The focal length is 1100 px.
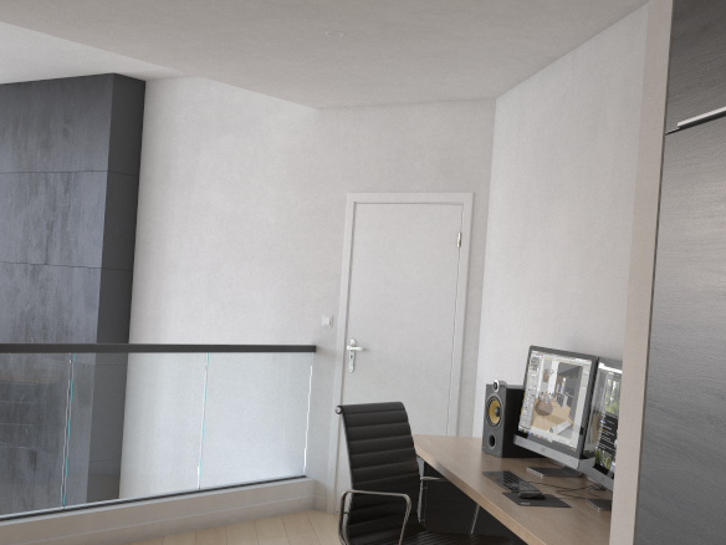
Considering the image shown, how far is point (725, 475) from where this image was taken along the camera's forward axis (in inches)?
87.5

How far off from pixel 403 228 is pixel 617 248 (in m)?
2.65

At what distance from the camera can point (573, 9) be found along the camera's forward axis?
15.1ft

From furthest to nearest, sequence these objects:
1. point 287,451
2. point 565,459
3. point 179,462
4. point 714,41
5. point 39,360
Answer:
point 287,451, point 179,462, point 39,360, point 565,459, point 714,41

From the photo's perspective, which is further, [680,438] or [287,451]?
[287,451]

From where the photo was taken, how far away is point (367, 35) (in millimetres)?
5311

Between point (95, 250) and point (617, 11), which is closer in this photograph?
point (617, 11)

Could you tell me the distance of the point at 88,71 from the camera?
8.38m

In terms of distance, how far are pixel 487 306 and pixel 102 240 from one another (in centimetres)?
328

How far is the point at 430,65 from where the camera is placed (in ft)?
19.3

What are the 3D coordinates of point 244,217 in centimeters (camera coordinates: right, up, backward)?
(-85, 39, -791)

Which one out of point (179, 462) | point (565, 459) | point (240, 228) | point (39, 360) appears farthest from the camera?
point (240, 228)

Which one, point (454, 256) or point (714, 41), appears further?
point (454, 256)

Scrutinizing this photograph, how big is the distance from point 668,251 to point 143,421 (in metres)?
4.27

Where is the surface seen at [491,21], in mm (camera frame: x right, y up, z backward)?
(566, 1100, -4893)

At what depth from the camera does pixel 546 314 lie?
5.41 metres

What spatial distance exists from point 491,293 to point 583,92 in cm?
168

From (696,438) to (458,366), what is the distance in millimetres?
4401

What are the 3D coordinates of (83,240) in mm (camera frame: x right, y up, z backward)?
(-2140, 242, -8464)

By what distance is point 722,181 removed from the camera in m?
2.34

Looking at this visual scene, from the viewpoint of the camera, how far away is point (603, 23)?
4.79m

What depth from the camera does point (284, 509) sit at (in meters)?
7.12

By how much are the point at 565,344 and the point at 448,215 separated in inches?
76.4
